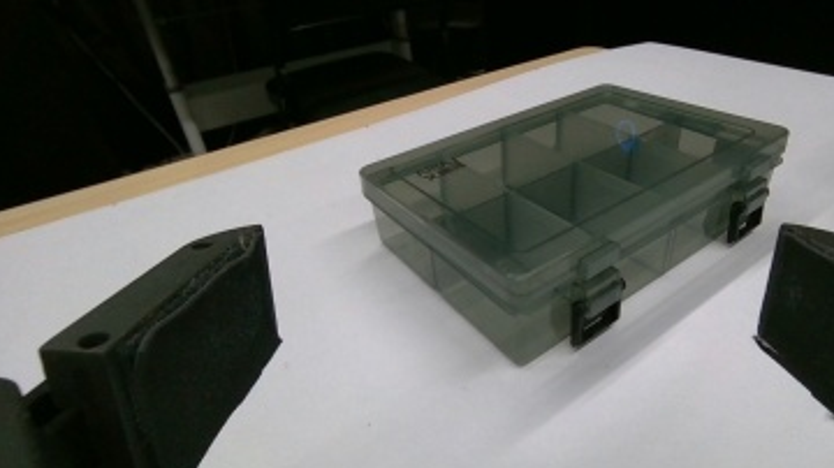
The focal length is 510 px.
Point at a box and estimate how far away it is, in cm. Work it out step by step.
Position in the image: (575, 198)
Edge pixels: (417, 275), (781, 151)
Apparent size = √((781 - 417)² + (275 - 151)²) = 385 px
Physical size ≈ 20.5 cm
Distance = focal length × physical size / apparent size = 510 × 20.5 / 385 = 27.2 cm
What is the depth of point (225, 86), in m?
1.48
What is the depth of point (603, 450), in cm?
17.9
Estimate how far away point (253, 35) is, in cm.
159.0
